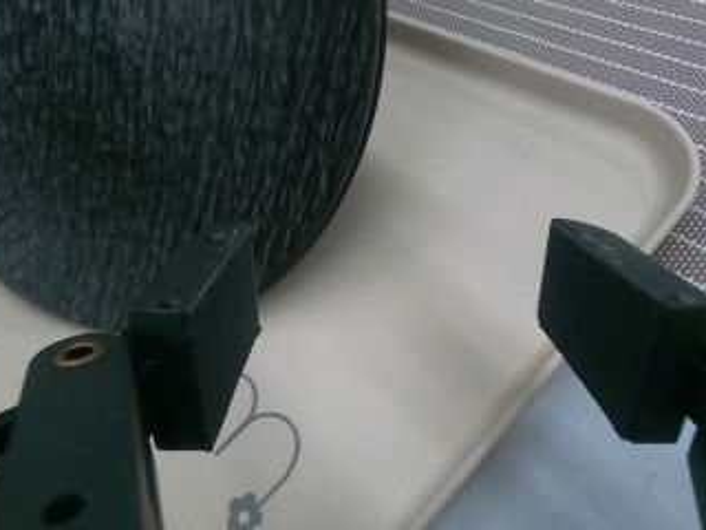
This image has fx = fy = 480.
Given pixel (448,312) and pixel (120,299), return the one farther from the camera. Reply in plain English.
Comparing how far pixel (448,312) and pixel (120,299) are from the camera, the farther is pixel (120,299).
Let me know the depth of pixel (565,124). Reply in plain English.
The distance between the camera and pixel (565,124) comes out to 18.1 cm.
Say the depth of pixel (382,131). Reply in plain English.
Pixel (382,131) sits 20.6 cm from the camera.
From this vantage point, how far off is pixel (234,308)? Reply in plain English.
The distance between the lens and pixel (234,308) is 9.0 cm.
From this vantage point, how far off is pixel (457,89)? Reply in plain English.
Along the camera's viewing axis, pixel (457,89) is 20.7 cm out.
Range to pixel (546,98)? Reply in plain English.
The range from the camera to pixel (546,98) is 18.7 cm.
